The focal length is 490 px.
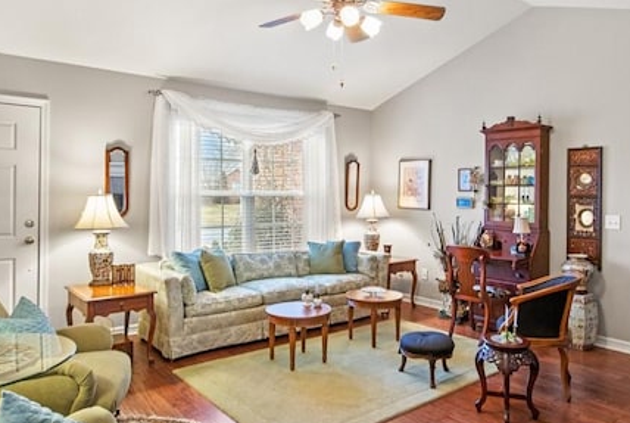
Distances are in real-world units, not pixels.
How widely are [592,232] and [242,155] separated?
3.75 m

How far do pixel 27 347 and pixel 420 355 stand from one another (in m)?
2.43

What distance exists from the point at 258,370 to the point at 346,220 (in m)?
3.10

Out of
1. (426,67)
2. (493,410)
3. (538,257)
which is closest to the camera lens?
(493,410)

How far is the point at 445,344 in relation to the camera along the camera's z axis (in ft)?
11.8

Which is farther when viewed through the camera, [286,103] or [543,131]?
[286,103]

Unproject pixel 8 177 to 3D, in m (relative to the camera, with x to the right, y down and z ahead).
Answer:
(-2.62, -0.29, 4.24)

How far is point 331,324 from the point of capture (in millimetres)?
5244

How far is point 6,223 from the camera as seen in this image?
425 cm

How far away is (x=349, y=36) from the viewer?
11.4 feet

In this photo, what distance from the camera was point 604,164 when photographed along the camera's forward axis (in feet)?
15.0

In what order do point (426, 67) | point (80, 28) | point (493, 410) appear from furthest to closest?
1. point (426, 67)
2. point (80, 28)
3. point (493, 410)

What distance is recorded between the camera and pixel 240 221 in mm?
5767

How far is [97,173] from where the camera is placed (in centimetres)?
470

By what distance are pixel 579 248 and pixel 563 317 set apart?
168 centimetres

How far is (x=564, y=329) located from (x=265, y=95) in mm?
4052

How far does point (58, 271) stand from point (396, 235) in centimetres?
403

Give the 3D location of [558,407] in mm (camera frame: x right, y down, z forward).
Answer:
(1624, 1302, 3308)

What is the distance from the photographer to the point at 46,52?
14.0ft

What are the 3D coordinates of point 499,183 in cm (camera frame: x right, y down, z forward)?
(201, -31, 533)

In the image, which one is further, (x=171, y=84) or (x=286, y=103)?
(x=286, y=103)

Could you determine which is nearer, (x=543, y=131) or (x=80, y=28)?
(x=80, y=28)

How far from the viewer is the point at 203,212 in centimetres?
546
